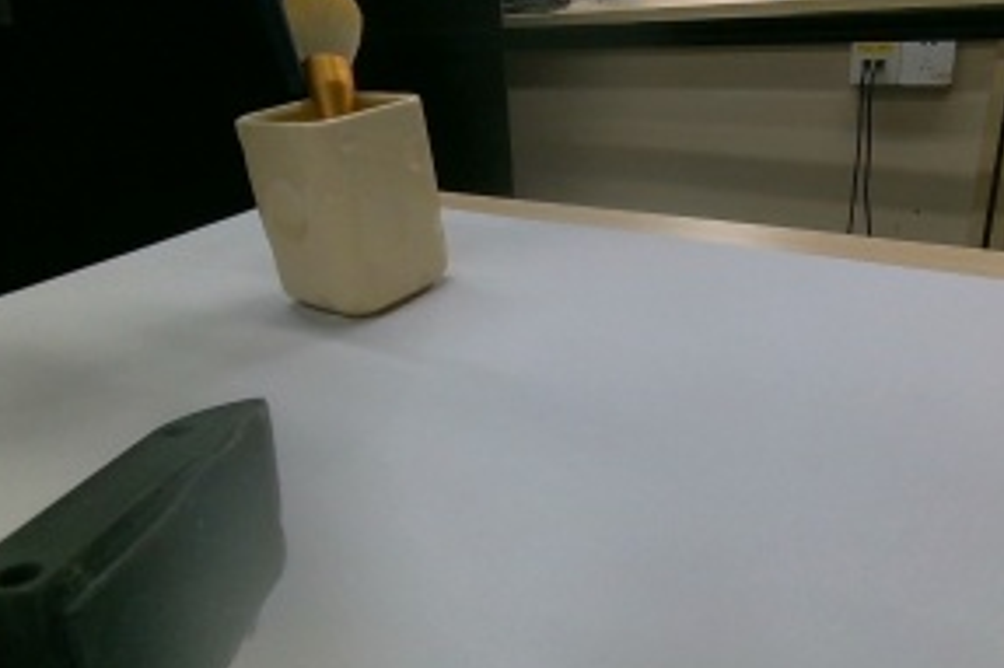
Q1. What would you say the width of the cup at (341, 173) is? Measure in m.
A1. around 0.096 m

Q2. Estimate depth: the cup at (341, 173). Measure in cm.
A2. around 38.5 cm

